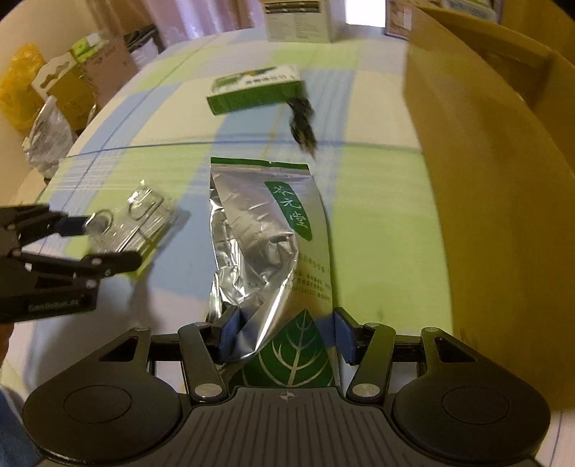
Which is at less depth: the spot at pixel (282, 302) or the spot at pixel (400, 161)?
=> spot at pixel (282, 302)
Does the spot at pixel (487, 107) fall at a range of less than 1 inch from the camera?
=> No.
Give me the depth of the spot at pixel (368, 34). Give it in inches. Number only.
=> 15.2
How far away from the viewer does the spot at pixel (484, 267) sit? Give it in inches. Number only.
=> 4.3
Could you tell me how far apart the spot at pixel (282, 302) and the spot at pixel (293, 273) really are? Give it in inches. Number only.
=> 0.5
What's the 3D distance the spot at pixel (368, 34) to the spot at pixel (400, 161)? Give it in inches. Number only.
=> 15.2
